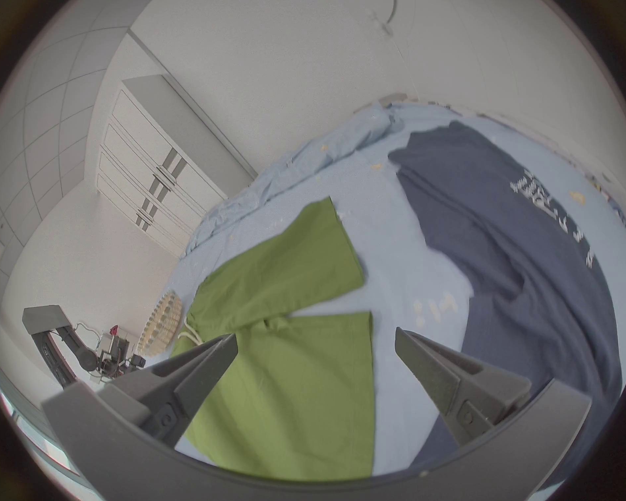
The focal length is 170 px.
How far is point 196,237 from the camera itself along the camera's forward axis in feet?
3.305

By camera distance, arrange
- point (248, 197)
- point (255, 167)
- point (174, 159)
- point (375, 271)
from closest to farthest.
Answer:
point (375, 271)
point (248, 197)
point (174, 159)
point (255, 167)

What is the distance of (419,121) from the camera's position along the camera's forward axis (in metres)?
0.449

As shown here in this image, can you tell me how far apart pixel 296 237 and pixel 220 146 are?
5.476 ft

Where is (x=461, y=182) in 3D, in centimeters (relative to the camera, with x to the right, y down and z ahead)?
(24.9, -11.4, 21.8)

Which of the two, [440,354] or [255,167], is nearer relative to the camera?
[440,354]

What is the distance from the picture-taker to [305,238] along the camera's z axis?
0.365 metres

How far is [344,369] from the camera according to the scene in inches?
6.51

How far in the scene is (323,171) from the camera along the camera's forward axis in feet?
1.917

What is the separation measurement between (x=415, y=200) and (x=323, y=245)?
18.5 cm

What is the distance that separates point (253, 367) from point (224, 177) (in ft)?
5.148

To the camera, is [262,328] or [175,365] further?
[262,328]

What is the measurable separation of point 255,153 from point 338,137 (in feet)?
4.202

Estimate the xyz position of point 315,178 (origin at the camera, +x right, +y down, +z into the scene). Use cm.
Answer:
(1.1, -25.7, 58.2)

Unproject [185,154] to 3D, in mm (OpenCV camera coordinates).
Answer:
(-998, -751, 1035)

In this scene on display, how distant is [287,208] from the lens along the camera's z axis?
0.534m

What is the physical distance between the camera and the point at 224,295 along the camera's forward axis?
328 mm

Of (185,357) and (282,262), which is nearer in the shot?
(185,357)

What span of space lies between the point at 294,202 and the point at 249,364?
1.495ft

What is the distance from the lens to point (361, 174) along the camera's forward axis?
42.5 cm

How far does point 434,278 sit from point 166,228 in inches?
94.35

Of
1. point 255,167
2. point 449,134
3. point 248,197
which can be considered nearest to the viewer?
point 449,134

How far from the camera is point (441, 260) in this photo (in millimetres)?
186
